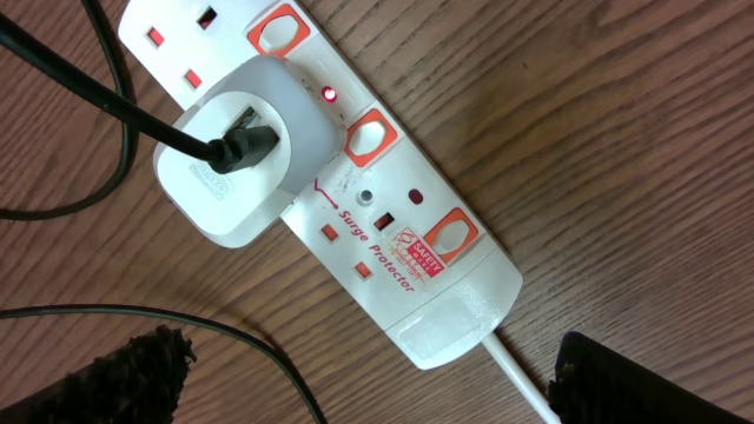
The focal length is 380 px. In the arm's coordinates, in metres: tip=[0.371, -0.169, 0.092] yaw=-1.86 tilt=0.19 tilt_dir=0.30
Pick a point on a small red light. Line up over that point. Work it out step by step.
Small red light: at (333, 95)
Spot straight below the gripper: (392, 247)
Error right in the picture ≈ -0.025 m
Error up in the picture ≈ 0.063 m
Picture right, in the arm's axes = (cos(yaw), sin(yaw)) = (cos(-1.86), sin(-1.86)) = (-0.285, -0.958)
Picture up, in the arm's axes = (-sin(yaw), cos(yaw)) = (0.958, -0.285)
Move = error right × picture right + error up × picture up = -0.025 × (-0.285, -0.958) + 0.063 × (0.958, -0.285) = (0.067, 0.006) m
Goal = tip + move = (0.371, -0.169) + (0.067, 0.006) = (0.438, -0.163) m
Distance to move = √(0.067² + 0.006²) = 0.067 m
Already lined up (within 0.02 m)? 0.067 ≥ 0.02, so no
